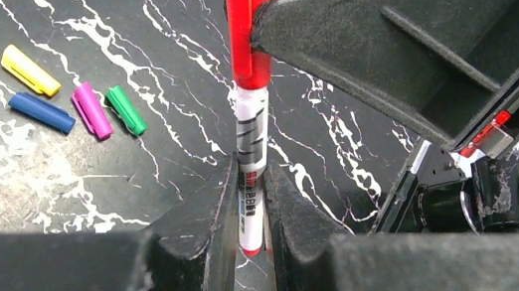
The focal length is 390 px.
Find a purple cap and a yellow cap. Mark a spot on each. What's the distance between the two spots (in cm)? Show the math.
Purple cap: pixel (85, 99), depth ≈ 28.0 cm
Yellow cap: pixel (16, 62), depth ≈ 26.3 cm
Gap in the image plane ≈ 4.7 cm
Depth gap = 28.0 - 26.3 = 1.7 cm
Distance = √(gap in the image plane² + depth gap²) = √(4.7² + 1.7²) = 5.0 cm
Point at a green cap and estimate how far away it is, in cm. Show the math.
Position in the image: (117, 97)
Opposite edges: (111, 88), (141, 134)
Apparent size = √((141 - 111)² + (134 - 88)²) = 55 px
Physical size ≈ 4.1 cm
Depth = focal length × physical size / apparent size = 390 × 4.1 / 55 = 29.1 cm
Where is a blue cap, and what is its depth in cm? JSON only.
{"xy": [42, 111], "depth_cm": 26.2}
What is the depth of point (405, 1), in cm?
10.2
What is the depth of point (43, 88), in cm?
26.9
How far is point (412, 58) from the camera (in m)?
0.12
